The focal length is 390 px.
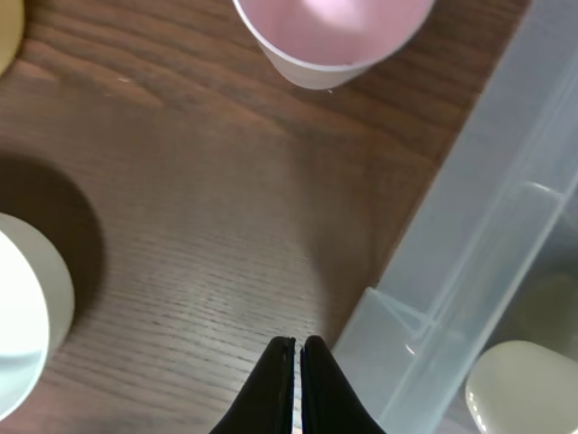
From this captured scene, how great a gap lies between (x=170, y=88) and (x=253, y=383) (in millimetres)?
190

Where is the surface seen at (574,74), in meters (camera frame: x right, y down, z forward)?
(0.159, -0.079, 0.215)

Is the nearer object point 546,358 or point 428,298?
point 546,358

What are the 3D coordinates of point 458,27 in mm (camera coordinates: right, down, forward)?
(93, -104, 213)

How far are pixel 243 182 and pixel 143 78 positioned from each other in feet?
0.262

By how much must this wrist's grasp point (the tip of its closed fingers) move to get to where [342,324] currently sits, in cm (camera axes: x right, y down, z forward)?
(3.3, 3.0, 13.7)

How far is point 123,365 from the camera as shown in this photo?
23.6 cm

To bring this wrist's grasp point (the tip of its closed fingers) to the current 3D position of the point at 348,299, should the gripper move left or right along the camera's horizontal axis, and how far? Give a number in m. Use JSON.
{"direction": "right", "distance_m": 0.036}

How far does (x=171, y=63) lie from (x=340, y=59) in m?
0.093

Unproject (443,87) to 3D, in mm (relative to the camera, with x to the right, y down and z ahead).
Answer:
(86, -72, 217)

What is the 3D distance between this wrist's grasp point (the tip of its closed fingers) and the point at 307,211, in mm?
136

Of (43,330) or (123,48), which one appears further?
(123,48)

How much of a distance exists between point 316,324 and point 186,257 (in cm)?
8.6

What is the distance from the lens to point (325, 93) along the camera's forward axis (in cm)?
21.7

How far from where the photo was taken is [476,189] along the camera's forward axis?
0.223 metres

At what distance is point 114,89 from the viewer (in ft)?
0.715

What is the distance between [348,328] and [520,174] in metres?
0.133

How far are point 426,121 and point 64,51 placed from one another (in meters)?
0.206

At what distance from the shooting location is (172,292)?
0.758 ft

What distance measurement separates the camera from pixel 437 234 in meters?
0.226

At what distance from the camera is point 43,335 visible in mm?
185

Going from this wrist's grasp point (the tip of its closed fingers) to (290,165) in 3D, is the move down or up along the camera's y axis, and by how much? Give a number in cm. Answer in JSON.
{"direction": "up", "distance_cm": 6.3}

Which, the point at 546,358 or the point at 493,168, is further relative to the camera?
the point at 493,168

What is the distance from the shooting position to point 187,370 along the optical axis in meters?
0.236

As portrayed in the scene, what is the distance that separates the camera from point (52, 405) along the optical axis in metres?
0.239
